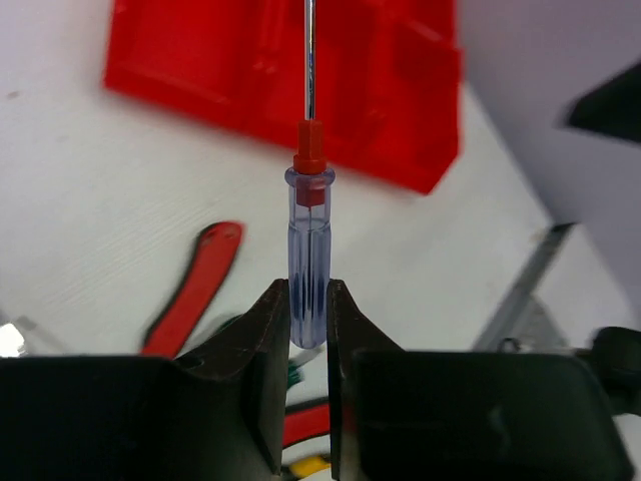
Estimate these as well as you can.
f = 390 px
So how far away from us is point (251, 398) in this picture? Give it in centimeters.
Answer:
6.9 centimeters
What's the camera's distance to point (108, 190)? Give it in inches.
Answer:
13.1 inches
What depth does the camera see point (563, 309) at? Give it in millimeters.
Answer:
636 millimeters
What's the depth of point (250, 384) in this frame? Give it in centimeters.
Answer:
6.7 centimeters
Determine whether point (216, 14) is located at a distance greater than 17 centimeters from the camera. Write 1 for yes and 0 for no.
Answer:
1
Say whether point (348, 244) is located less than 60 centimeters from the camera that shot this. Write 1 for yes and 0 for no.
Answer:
1
